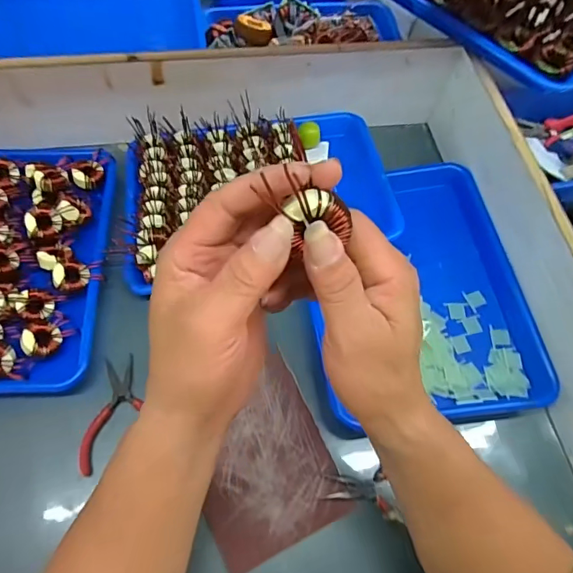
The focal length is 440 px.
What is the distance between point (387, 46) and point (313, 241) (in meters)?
0.491

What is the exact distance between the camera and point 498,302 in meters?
0.538

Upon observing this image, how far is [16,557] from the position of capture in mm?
439

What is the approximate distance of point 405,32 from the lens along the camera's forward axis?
2.501 ft

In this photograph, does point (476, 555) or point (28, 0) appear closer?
point (476, 555)

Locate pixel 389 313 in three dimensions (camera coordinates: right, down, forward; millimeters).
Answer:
(56, 15, 241)

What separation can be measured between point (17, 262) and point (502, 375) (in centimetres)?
56.9

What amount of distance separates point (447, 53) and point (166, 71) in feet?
1.229

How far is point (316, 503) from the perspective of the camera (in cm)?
43.3

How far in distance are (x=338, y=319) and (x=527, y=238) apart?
0.377 metres

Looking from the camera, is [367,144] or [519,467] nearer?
[519,467]

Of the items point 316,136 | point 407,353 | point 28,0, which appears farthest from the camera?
point 28,0

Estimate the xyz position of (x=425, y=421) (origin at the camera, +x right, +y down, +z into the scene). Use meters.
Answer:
(0.086, 0.084, 0.270)

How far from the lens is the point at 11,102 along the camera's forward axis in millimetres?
573

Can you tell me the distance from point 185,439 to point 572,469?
439 millimetres

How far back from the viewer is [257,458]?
0.447 metres

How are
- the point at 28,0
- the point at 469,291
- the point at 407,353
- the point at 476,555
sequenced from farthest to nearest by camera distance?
the point at 28,0
the point at 469,291
the point at 476,555
the point at 407,353

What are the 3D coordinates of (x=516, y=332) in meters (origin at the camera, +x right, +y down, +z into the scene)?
(0.268, 0.055, 0.516)

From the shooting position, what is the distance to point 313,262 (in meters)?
0.229

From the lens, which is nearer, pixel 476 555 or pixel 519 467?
pixel 476 555

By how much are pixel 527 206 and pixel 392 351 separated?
36.7 centimetres

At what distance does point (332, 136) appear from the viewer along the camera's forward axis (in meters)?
0.644

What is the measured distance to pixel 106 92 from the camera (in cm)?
57.0
